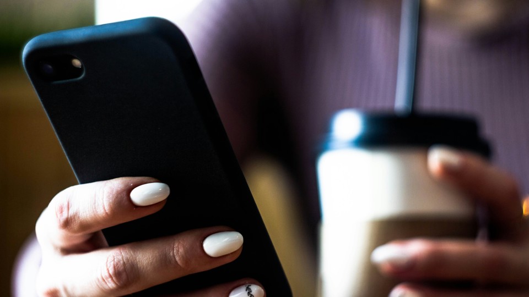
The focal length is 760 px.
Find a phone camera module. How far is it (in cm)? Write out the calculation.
Position in the image: (60, 67)
Opposite edges: (37, 68), (83, 67)
Size in the image = √((83 − 37)² + (68 − 67)²) = 46 px
True size ≈ 2.2 cm
Depth = focal length × true size ÷ size in the image = 760 × 2.2 ÷ 46 = 36.3 cm
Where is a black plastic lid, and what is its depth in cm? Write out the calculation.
Position in the image: (405, 132)
Opposite edges: (330, 128), (487, 143)
Size in the image = √((487 − 330)² + (143 − 128)²) = 158 px
True size ≈ 8.1 cm
Depth = focal length × true size ÷ size in the image = 760 × 8.1 ÷ 158 = 39.0 cm
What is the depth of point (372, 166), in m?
0.387
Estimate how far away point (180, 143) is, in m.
0.354
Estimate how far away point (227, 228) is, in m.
0.373
